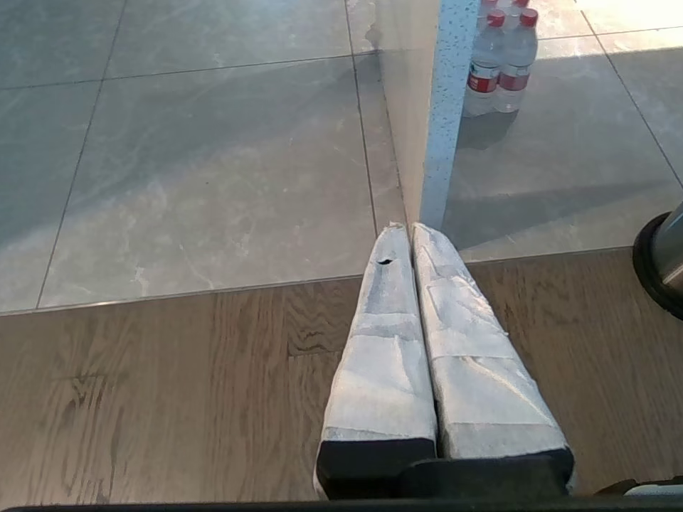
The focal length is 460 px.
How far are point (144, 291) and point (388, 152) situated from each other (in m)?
0.550

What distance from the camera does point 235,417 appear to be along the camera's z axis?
28.40 inches

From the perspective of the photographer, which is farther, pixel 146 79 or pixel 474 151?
pixel 146 79

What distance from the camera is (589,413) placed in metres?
0.683

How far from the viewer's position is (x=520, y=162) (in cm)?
94.4

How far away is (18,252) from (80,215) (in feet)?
0.416

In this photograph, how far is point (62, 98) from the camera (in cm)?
114.6

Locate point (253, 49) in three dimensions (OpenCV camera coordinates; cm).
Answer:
(-22.3, -52.7, 120.0)

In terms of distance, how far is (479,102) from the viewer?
98.8 centimetres

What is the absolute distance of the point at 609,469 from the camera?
25.30 inches

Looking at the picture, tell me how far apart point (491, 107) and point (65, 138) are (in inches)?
37.53

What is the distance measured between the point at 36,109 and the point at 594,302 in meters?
1.279

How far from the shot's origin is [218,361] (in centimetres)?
77.0

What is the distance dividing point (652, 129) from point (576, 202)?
0.285m

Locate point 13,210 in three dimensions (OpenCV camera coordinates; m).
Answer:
(-0.662, -0.091, 0.970)

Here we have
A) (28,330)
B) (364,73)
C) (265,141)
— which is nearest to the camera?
(28,330)

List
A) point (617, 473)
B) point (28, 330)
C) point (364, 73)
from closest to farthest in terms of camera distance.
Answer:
point (617, 473), point (28, 330), point (364, 73)

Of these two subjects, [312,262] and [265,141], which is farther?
[265,141]

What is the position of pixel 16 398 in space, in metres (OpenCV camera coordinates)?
(-0.521, 0.230, 0.766)

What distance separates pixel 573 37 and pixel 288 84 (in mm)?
729

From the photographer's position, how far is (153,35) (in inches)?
49.63

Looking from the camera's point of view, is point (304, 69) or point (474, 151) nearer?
point (474, 151)

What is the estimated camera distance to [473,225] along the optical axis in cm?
87.1
